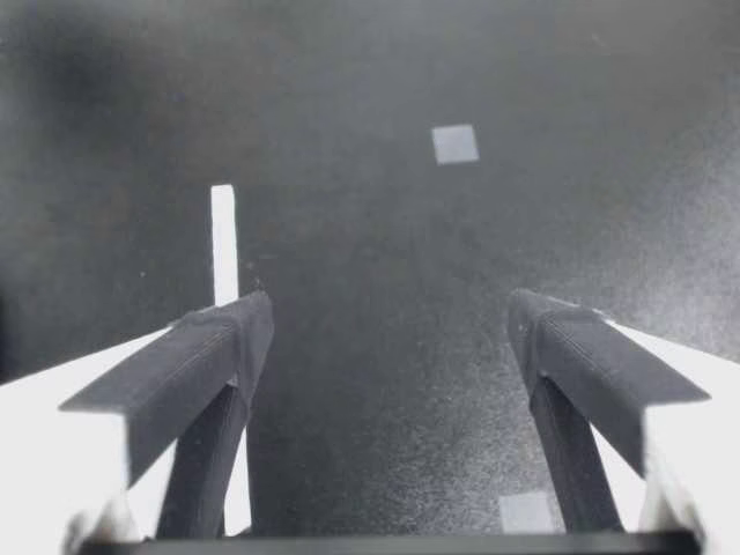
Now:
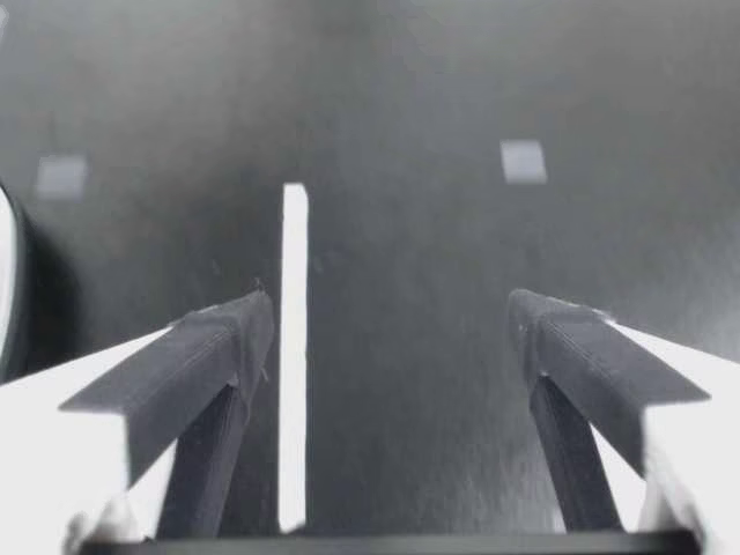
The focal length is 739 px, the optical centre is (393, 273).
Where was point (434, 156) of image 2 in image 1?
[361, 142]
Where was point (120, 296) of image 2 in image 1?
[43, 310]
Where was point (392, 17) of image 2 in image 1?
out of view
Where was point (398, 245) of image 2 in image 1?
[330, 238]
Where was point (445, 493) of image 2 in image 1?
[392, 487]
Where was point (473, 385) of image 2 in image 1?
[413, 377]
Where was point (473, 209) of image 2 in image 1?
[404, 196]
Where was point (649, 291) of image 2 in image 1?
[582, 270]
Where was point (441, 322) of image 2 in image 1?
[378, 314]
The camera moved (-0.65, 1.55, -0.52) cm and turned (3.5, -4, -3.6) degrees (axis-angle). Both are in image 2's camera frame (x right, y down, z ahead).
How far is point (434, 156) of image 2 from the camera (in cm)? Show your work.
In image 1: (361, 142)
Lens distortion: small
With the camera's turn undone = (361, 142) rotated by (-3.5, 4, 3.6) degrees = (419, 188)
Parallax in y = 188 − 156 = 32 px
Pixels from centre = 188 − 273 = -85 px
Depth = (focal length × move down − pixels from centre × move ahead) / parallax = (739 × 1.55 − (-85) × (-0.52)) / 32 = (1145.45 − 44.2) / 32 = 1101.25 / 32 = 34.4 cm
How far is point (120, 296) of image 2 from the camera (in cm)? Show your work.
In image 1: (43, 310)
Lens distortion: small
With the camera's turn undone = (43, 310) rotated by (-3.5, 4, 3.6) degrees = (100, 334)
Parallax in y = 334 − 296 = 38 px
Pixels from centre = 334 − 273 = 61 px
Depth = (focal length × move down − pixels from centre × move ahead) / parallax = (739 × 1.55 − 61 × (-0.52)) / 38 = (1145.45 − (-31.72)) / 38 = 1177.17 / 38 = 31.0 cm
